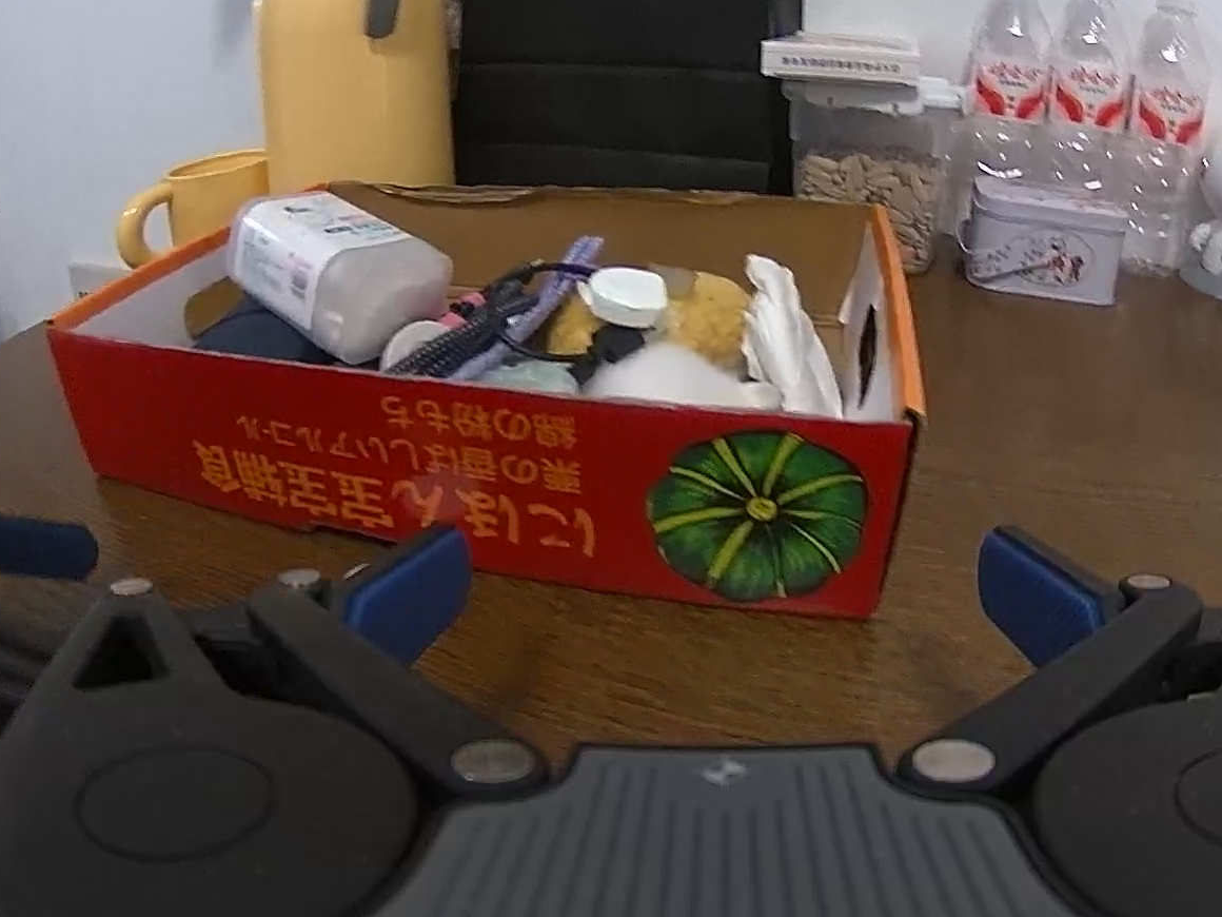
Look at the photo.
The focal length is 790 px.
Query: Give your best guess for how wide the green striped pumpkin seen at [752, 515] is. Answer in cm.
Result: 5.9 centimeters.
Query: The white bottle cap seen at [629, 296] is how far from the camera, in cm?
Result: 26.8 centimeters.
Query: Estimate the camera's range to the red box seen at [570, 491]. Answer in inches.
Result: 8.4 inches.
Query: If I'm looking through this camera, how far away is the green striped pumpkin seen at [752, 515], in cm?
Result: 20.7 centimeters.
